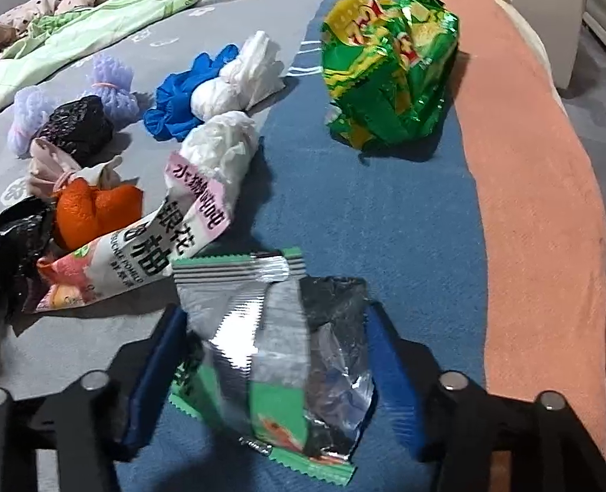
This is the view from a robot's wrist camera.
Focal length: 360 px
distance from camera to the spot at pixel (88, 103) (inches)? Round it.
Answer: About 9 inches.
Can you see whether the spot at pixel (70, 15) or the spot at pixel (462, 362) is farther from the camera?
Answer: The spot at pixel (70, 15).
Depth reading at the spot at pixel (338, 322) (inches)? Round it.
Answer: About 4 inches.
